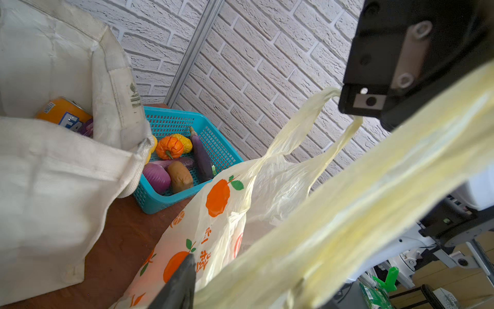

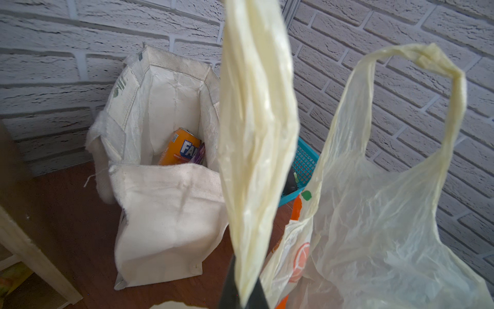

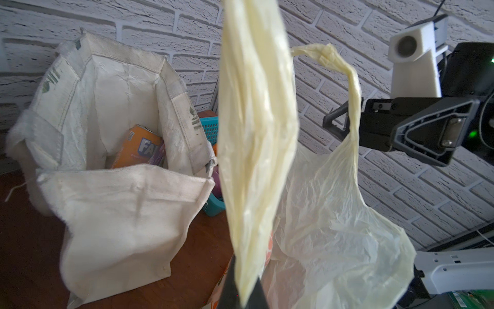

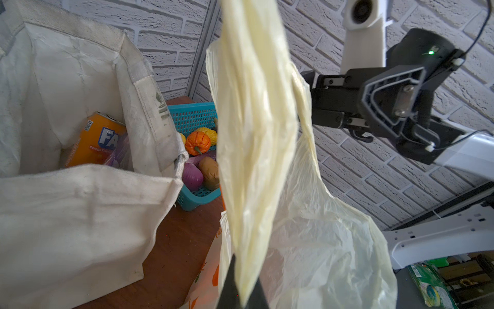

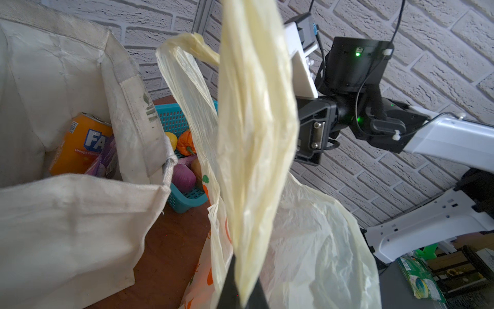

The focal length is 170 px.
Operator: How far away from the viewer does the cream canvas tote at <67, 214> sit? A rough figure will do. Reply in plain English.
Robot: Seen from the camera, the cream canvas tote at <67, 214> lies at a depth of 133mm.
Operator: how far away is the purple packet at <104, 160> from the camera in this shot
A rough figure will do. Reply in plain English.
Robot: The estimated depth of the purple packet at <104, 160> from the camera is 243mm.
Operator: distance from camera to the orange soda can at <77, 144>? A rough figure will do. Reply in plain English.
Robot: The orange soda can at <77, 144> lies at roughly 294mm from the camera.
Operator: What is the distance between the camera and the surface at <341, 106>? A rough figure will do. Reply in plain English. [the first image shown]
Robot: The camera is separated from the surface at <341, 106> by 127mm.
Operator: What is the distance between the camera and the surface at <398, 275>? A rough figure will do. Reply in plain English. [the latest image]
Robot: From where the picture was taken, the surface at <398, 275> is about 633mm away.
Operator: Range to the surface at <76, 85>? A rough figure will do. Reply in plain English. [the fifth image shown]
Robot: Along the camera's viewing axis, the surface at <76, 85> is 294mm out.
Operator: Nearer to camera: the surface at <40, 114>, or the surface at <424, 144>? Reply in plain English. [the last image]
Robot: The surface at <40, 114> and the surface at <424, 144> differ in depth, and the closer of them is the surface at <424, 144>.
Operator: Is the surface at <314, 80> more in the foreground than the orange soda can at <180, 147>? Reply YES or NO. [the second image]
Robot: NO
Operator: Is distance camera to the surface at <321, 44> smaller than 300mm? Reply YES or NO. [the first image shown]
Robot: NO
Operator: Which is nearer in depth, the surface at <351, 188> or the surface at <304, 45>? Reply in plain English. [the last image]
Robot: Of the surface at <351, 188> and the surface at <304, 45>, the lower depth value goes to the surface at <304, 45>.
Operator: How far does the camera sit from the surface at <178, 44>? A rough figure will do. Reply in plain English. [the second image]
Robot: Relative to the camera, the surface at <178, 44> sits at a depth of 421mm.
